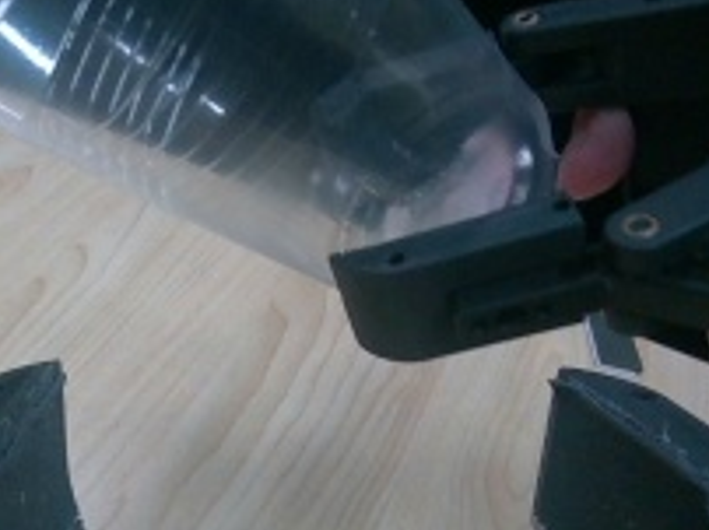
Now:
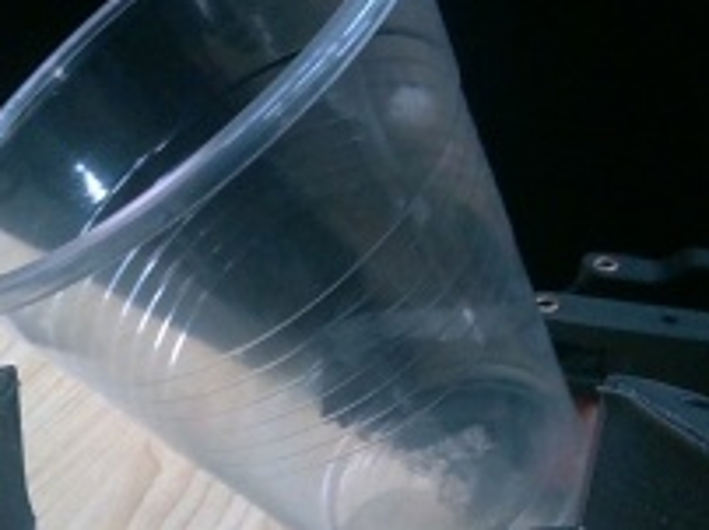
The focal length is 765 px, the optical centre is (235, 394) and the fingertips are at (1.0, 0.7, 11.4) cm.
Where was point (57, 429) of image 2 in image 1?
[189, 296]
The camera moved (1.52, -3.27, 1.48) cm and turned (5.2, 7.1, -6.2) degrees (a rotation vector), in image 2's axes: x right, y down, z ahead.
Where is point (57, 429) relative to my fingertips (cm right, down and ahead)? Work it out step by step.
In image 1: (189, 296)
Lens distortion: small
Without the rotation = (189, 296) rotated by (-5.2, -7.1, 6.2) degrees = (101, 355)
Shift in y = 355 − 429 = -74 px
Pixels from centre = 355 − 394 = -39 px
Depth = (focal length × move down − pixels from centre × move ahead) / shift = (765 × (-3.27) − (-39) × 1.48) / (-74) = (-2501.55 − (-57.72)) / (-74) = -2443.83 / (-74) = 33.0 cm
Right of the camera = (x − centre x) × depth / focal length = (57 − 235) × 33.0 / 765 = -7.7 cm
Down from the camera = (y − centre y) × depth / focal length = (429 − 394) × 33.0 / 765 = 1.5 cm
Offset = (right, down, depth) − fingertips = (-7.7, 1.5, 33.0) − (1.0, 0.7, 11.4) = (-8.7, 0.8, 21.6) cm
Is that point where the fingertips would close? no
